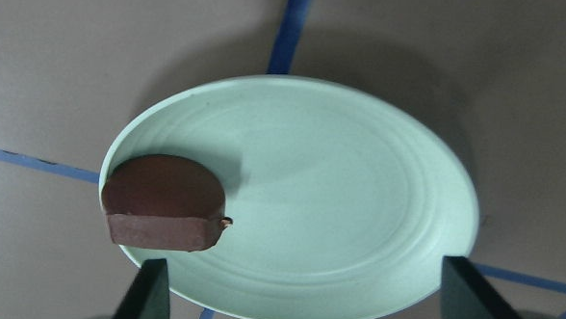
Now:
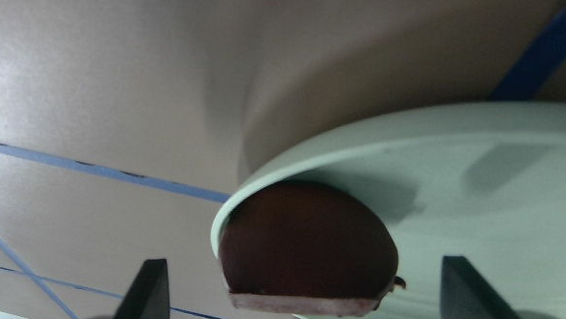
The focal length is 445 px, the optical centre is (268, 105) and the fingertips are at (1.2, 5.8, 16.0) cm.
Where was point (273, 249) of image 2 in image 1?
[138, 187]
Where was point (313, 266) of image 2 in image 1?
[165, 197]
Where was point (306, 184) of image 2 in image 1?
[165, 154]
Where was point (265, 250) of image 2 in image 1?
[132, 188]
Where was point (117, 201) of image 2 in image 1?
[31, 194]
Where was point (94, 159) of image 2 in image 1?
[18, 148]
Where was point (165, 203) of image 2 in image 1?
[70, 193]
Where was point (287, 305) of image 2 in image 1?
[148, 231]
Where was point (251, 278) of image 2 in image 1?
[122, 205]
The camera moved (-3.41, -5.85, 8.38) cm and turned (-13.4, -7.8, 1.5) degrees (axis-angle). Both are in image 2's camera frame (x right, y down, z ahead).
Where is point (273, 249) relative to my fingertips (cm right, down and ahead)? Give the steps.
Same point in image 1: (138, 187)
Lens distortion: small
Without the rotation = (138, 187) rotated by (13.4, 7.8, -1.5) degrees = (204, 83)
Parallax in y = 83 - 249 = -166 px
Pixels from centre = 83 - 105 = -22 px
Depth = (focal length · move down - pixels from centre · move ahead) / parallax = (445 · (-5.85) - (-22) · 8.38) / (-166) = (-2603.25 - (-184.36)) / (-166) = -2418.89 / (-166) = 14.6 cm
Right of the camera = (x - centre x) · depth / focal length = (273 - 268) · 14.6 / 445 = 0.2 cm
Down from the camera = (y - centre y) · depth / focal length = (249 - 105) · 14.6 / 445 = 4.7 cm
Offset = (right, down, depth) - fingertips = (0.2, 4.7, 14.6) - (1.2, 5.8, 16.0) = (-1.0, -1.1, -1.4) cm
Between the fingers? maybe
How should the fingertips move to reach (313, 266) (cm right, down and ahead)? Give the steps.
Same point in image 1: (165, 197)
Lens distortion: small
Without the rotation = (165, 197) rotated by (13.4, 7.8, -1.5) degrees = (230, 92)
Parallax in y = 92 - 266 = -174 px
Pixels from centre = 92 - 105 = -13 px
Depth = (focal length · move down - pixels from centre · move ahead) / parallax = (445 · (-5.85) - (-13) · 8.38) / (-174) = (-2603.25 - (-108.94)) / (-174) = -2494.31 / (-174) = 14.3 cm
Right of the camera = (x - centre x) · depth / focal length = (313 - 268) · 14.3 / 445 = 1.4 cm
Down from the camera = (y - centre y) · depth / focal length = (266 - 105) · 14.3 / 445 = 5.2 cm
Offset = (right, down, depth) - fingertips = (1.4, 5.2, 14.3) - (1.2, 5.8, 16.0) = (0.2, -0.6, -1.7) cm
Between the fingers? yes
